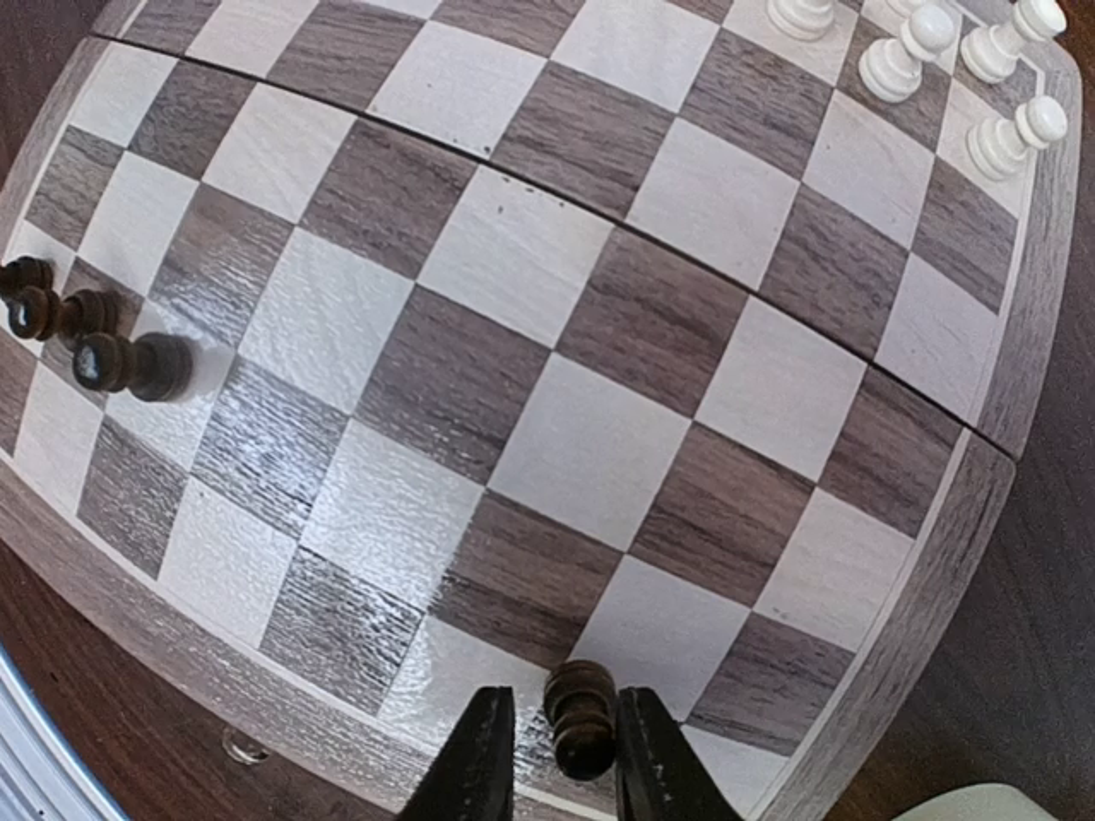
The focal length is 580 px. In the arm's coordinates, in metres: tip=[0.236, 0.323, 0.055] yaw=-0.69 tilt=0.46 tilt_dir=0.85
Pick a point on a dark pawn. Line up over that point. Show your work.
Dark pawn: at (154, 366)
Spot straight below the gripper: (565, 716)
Offset right in the picture ≈ -0.083 m
Offset up in the picture ≈ 0.064 m
Picture right, in the arm's axes = (cos(yaw), sin(yaw)) = (cos(-0.69), sin(-0.69)) = (0.771, -0.637)
Picture up, in the arm's axes = (-sin(yaw), cos(yaw)) = (0.637, 0.771)
Move = offset right × picture right + offset up × picture up = -0.083 × (0.771, -0.637) + 0.064 × (0.637, 0.771) = (-0.023, 0.102) m
New position = tip + move = (0.236, 0.323) + (-0.023, 0.102) = (0.213, 0.425) m
Length of the move = √((-0.023)² + 0.102²) = 0.105 m
Lined up before the move (within 0.02 m)? 0.105 ≥ 0.02, so no
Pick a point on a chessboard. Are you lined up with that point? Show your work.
Chessboard: at (618, 341)
Spot straight below the gripper: (565, 716)
Offset right in the picture ≈ 0.012 m
Offset up in the picture ≈ 0.067 m
Picture right, in the arm's axes = (cos(yaw), sin(yaw)) = (cos(-0.69), sin(-0.69)) = (0.771, -0.637)
Picture up, in the arm's axes = (-sin(yaw), cos(yaw)) = (0.637, 0.771)
Move = offset right × picture right + offset up × picture up = 0.012 × (0.771, -0.637) + 0.067 × (0.637, 0.771) = (0.052, 0.044) m
New position = tip + move = (0.236, 0.323) + (0.052, 0.044) = (0.288, 0.367) m
Length of the move = √(0.052² + 0.044²) = 0.068 m
Lined up (within 0.02 m)? 0.068 ≥ 0.02, so no
